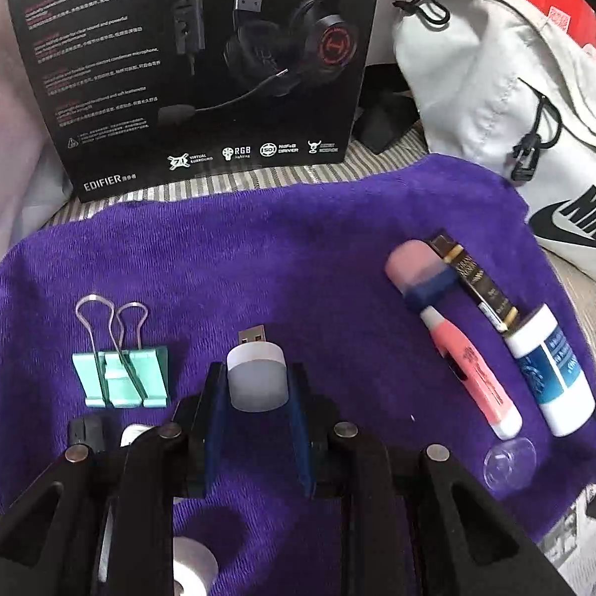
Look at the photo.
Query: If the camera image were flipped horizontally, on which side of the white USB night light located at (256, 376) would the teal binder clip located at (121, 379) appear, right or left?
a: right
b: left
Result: a
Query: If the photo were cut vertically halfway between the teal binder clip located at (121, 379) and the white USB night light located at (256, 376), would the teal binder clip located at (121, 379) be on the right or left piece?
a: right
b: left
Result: b
